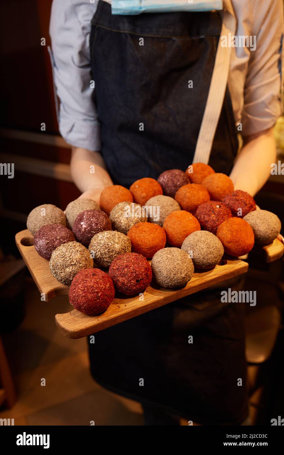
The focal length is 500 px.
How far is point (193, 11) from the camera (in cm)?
91.8
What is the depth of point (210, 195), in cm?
91.6
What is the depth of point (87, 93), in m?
1.01
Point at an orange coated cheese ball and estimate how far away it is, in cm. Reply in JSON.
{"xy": [236, 236], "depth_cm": 80.5}
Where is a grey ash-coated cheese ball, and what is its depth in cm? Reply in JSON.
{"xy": [69, 261], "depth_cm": 76.0}
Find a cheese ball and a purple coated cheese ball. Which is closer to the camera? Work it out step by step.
Cheese ball: at (91, 291), depth ≈ 70.7 cm
Purple coated cheese ball: at (51, 239), depth ≈ 80.4 cm
Depths: 70.7 < 80.4
Answer: cheese ball
